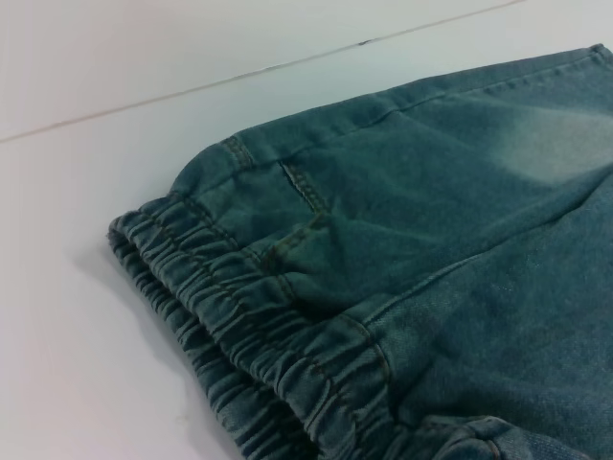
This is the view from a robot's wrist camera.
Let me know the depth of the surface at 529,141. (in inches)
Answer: 16.5
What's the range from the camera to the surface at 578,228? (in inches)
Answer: 12.5
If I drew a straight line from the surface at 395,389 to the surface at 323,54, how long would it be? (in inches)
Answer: 13.7
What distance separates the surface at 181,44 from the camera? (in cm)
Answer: 48.9
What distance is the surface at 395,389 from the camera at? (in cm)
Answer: 23.9
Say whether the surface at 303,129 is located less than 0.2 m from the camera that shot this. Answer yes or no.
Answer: No.
